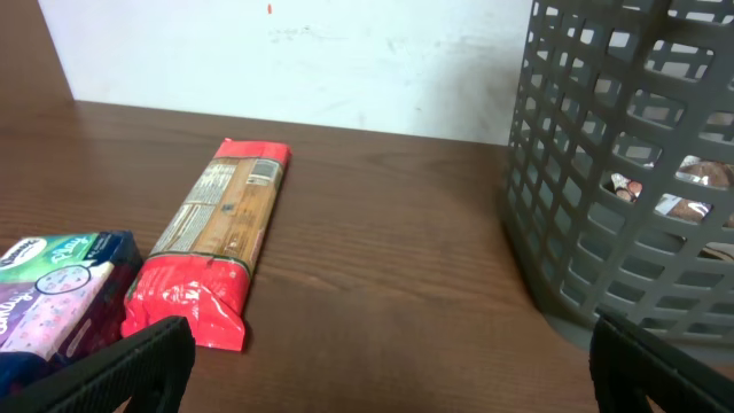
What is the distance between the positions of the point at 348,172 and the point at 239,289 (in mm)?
243

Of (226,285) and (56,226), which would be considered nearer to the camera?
(226,285)

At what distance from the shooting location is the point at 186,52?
0.566 m

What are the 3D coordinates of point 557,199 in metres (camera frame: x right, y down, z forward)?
(0.135, -0.006, 0.265)

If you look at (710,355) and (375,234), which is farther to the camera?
(375,234)

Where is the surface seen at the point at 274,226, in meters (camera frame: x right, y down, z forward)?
(-0.099, 0.019, 0.388)

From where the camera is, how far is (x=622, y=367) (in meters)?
0.061

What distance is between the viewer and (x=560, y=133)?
27.9 centimetres

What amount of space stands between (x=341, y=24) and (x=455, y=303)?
0.412 meters

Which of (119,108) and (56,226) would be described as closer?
(56,226)

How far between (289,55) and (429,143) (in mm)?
250

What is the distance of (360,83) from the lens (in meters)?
0.565

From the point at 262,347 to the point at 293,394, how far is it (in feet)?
0.146

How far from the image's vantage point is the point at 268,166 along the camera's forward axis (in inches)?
17.03

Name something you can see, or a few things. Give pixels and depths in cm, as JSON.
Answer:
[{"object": "basket wall", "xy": [621, 172], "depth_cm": 20.2}]

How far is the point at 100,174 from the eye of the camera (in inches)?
17.57

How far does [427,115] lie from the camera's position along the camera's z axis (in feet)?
1.906

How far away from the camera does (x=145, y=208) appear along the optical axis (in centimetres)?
39.7
